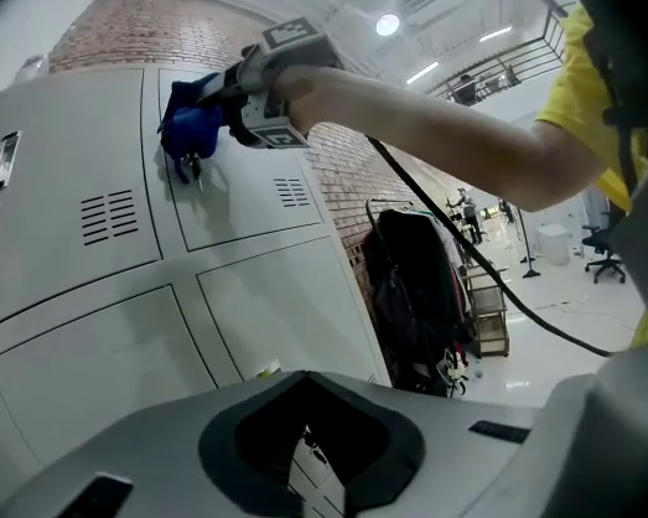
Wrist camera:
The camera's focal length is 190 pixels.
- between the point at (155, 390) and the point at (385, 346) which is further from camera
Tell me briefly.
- The point at (385, 346), by depth.
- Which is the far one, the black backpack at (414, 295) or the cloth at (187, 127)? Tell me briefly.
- That's the black backpack.
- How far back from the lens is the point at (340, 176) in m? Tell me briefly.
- The depth is 1.336 m.
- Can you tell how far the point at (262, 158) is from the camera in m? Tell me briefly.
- 0.325 m, roughly.
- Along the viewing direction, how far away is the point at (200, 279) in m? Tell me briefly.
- 0.199 m from the camera.
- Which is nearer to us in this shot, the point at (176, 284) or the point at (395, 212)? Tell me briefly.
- The point at (176, 284) is closer to the camera.
